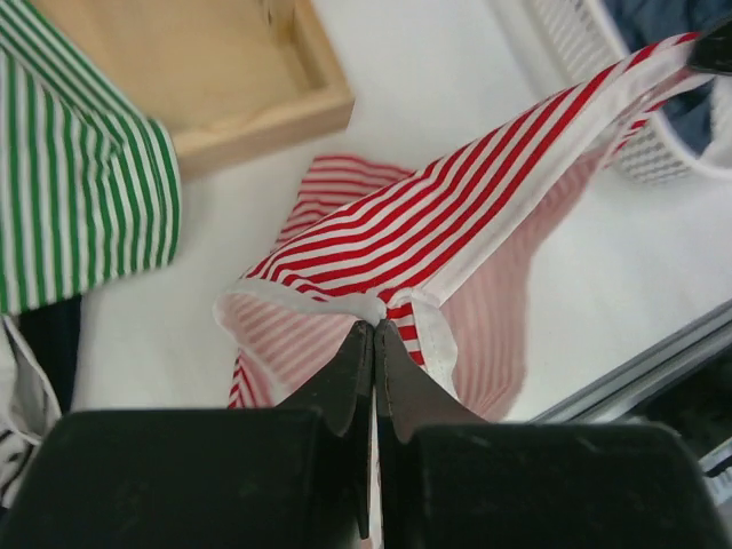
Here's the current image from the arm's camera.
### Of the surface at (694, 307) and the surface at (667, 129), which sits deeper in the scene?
the surface at (694, 307)

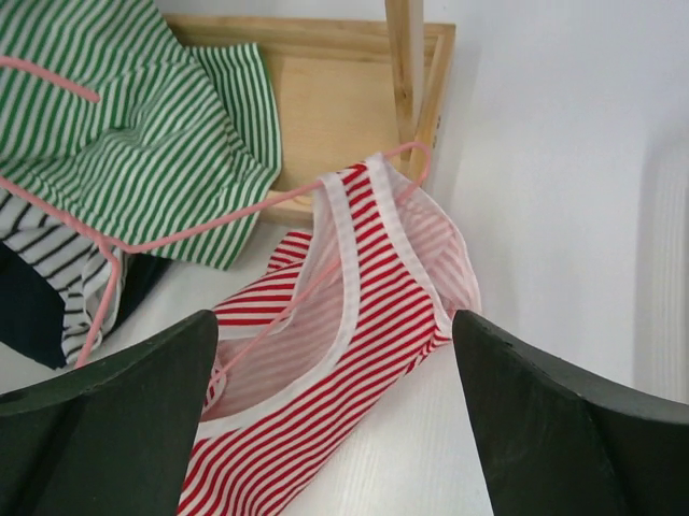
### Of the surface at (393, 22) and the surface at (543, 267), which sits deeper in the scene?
the surface at (543, 267)

